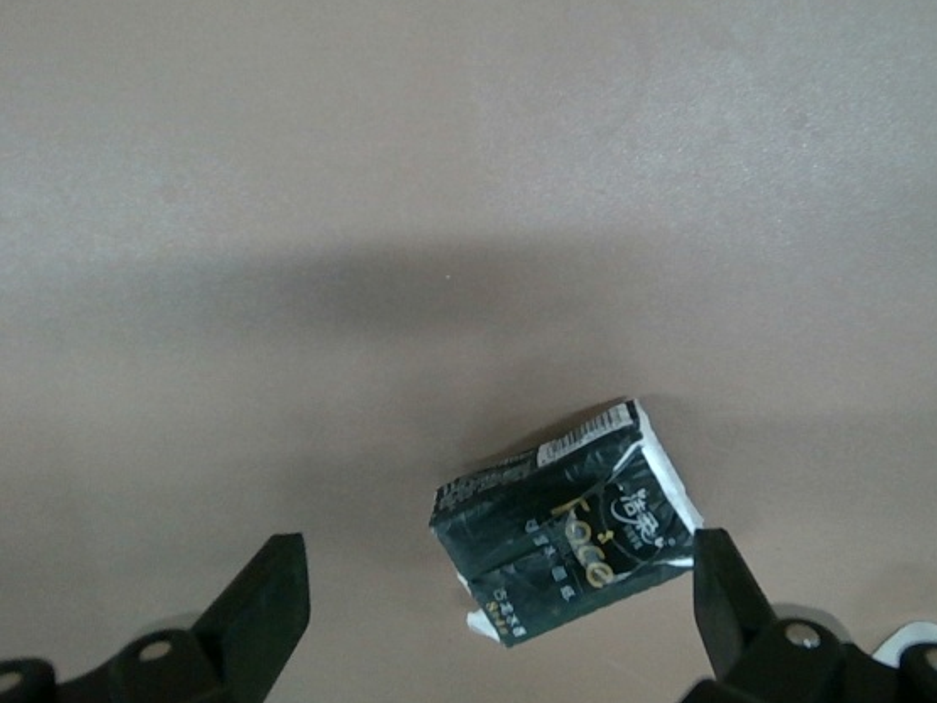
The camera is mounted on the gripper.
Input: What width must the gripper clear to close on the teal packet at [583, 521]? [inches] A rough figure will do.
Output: Roughly 2 in.
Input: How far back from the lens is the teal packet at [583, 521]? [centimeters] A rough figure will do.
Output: Roughly 20 cm.
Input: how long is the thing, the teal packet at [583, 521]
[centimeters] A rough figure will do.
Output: Roughly 7 cm.
